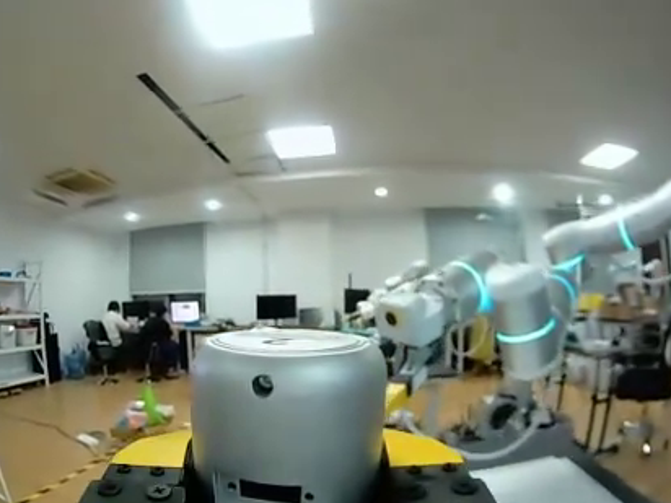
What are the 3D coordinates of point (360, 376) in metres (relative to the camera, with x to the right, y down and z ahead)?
(0.006, 0.028, 0.074)

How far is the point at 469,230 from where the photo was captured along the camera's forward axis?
497.9cm

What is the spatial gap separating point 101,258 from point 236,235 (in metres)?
2.318

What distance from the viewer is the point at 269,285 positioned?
16.007ft

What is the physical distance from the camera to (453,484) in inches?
2.56

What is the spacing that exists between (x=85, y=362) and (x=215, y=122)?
400.7 cm

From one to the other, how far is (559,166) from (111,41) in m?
4.741

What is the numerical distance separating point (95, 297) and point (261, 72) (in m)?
4.390

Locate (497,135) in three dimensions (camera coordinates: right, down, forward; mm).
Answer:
(1672, -1200, 3123)

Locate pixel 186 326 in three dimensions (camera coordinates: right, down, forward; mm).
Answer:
(-2062, 1026, 4397)

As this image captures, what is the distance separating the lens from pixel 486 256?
1.927 ft

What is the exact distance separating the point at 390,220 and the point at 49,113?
443.0 centimetres

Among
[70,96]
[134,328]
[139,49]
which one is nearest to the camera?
[139,49]

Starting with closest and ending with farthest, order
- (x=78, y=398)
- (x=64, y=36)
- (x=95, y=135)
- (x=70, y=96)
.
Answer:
(x=64, y=36)
(x=70, y=96)
(x=95, y=135)
(x=78, y=398)

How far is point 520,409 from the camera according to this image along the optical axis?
1869 millimetres

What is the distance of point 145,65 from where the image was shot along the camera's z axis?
1.792 m

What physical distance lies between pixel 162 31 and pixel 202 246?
382.3cm

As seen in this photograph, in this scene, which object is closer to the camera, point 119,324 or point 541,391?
point 541,391

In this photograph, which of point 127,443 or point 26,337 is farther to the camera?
point 26,337

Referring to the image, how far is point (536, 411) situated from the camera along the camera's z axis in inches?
71.19

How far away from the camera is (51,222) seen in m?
3.739

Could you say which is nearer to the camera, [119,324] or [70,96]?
[70,96]

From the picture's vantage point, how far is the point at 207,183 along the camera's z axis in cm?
400.8
